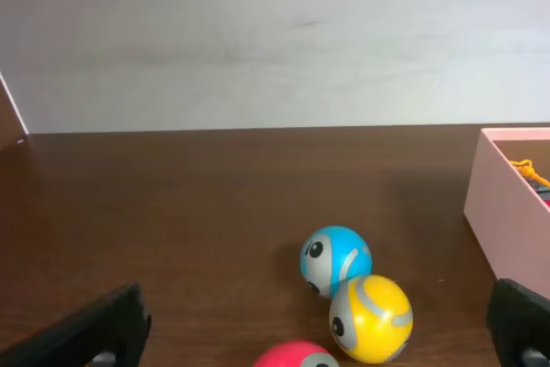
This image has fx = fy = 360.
Reading the picture as a north-up map, is the red ball at (294, 355) further south than the blue ball at (336, 257)?
(A) yes (B) no

(A) yes

In standard image coordinates, where y grows downward, which of the red ball at (294, 355) or the blue ball at (336, 257) has the smaller y value?
(A) the red ball (B) the blue ball

(B) the blue ball

